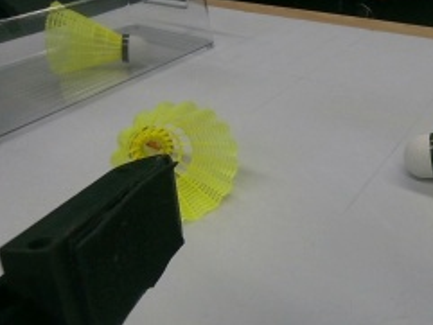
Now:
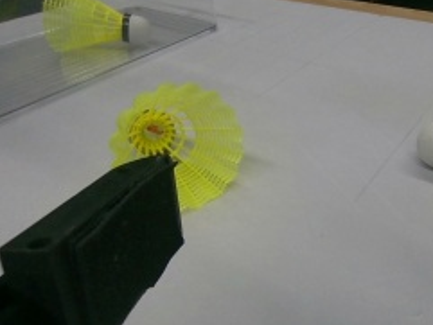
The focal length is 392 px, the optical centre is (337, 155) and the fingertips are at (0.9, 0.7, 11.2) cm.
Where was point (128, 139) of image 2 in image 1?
[128, 155]
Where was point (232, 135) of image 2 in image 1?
[227, 150]
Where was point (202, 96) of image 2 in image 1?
[198, 112]
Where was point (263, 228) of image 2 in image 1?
[257, 239]
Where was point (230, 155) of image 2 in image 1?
[226, 169]
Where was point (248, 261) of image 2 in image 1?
[243, 270]
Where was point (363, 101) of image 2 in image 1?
[354, 115]
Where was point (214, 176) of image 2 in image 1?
[211, 189]
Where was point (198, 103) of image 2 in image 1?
[195, 119]
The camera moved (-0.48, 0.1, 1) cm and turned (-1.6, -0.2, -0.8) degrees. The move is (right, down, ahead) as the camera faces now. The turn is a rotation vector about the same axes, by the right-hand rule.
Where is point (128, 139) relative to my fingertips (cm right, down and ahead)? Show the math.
Match in image 1: (128, 155)
Lens distortion: small
With the camera's turn undone = (128, 155) rotated by (1.6, 0.2, 0.8) degrees = (130, 141)
Disparity in x = 130 − 128 = 2 px, too small to triangulate
Depth ≈ 20.6 cm
Right of the camera = (x − centre x) × depth / focal length = (128 − 337) × 20.6 / 392 = -11.0 cm
Down from the camera = (y − centre y) × depth / focal length = (139 − 155) × 20.6 / 392 = -0.8 cm
From the fingertips = (right, down, depth) − fingertips = (-11.0, -0.8, 20.6) − (0.9, 0.7, 11.2) = (-11.9, -1.5, 9.4) cm
Between the fingers? no
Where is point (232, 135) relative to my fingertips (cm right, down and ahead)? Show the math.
Match in image 1: (227, 150)
Lens distortion: small
With the camera's turn undone = (227, 150) rotated by (1.6, 0.2, 0.8) degrees = (229, 138)
Disparity in x = 229 − 232 = -3 px, too small to triangulate
Depth ≈ 21.4 cm
Right of the camera = (x − centre x) × depth / focal length = (232 − 337) × 21.4 / 392 = -5.7 cm
Down from the camera = (y − centre y) × depth / focal length = (135 − 155) × 21.4 / 392 = -1.1 cm
From the fingertips = (right, down, depth) − fingertips = (-5.7, -1.1, 21.4) − (0.9, 0.7, 11.2) = (-6.6, -1.8, 10.2) cm
Between the fingers? no
